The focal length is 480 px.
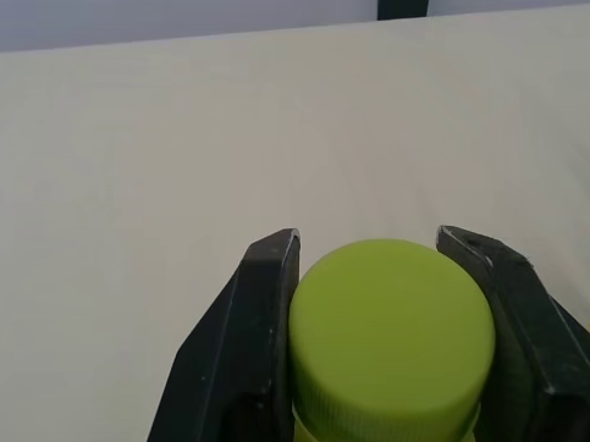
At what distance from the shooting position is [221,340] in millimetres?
65

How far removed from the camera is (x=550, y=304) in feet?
0.219

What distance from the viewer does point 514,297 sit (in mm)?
68

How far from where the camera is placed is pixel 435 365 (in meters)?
0.064

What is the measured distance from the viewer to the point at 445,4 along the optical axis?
2.047 ft

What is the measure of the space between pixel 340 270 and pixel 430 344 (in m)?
0.019

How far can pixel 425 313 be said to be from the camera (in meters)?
0.070

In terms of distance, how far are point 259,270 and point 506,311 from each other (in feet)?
0.122

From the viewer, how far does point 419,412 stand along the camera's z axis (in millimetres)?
61

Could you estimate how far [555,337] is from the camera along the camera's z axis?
0.061 metres

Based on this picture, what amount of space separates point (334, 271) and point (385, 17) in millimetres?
613

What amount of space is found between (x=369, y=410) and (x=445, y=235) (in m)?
0.042

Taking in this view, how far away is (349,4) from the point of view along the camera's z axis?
611mm

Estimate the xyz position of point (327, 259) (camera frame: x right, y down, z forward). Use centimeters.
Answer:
(0.6, 0.6, 8.0)

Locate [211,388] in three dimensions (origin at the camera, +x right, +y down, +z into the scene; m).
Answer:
(-0.010, 0.020, 0.059)

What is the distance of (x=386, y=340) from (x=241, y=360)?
2.0 cm

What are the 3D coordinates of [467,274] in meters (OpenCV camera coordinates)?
(0.027, 0.008, 0.075)
